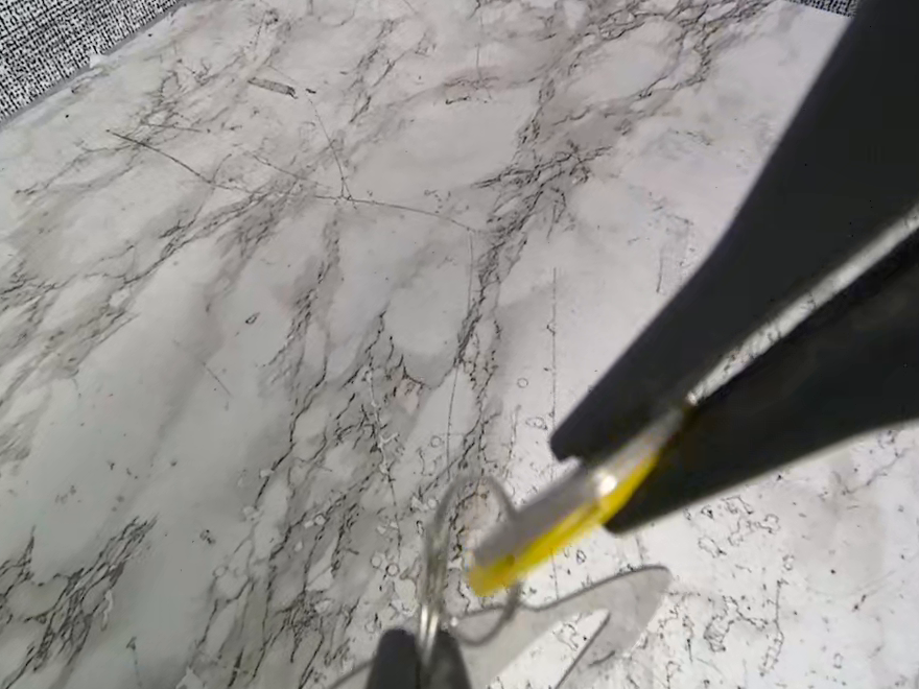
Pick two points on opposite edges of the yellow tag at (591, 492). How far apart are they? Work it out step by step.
Real size: about 3.0 cm
Endpoints: (468, 578), (670, 438)
Size in pixels = sqrt((670 - 468)^2 + (578 - 438)^2) = 246 px
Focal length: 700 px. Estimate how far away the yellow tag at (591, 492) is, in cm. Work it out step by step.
Depth = focal length * real size / size in pixels = 700 * 3.0 / 246 = 8.5 cm
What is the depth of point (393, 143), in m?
0.48
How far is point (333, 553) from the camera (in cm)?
31.3
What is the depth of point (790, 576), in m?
0.29
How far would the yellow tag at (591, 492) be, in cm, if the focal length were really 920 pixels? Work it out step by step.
Depth = focal length * real size / size in pixels = 920 * 3.0 / 246 = 11.2 cm
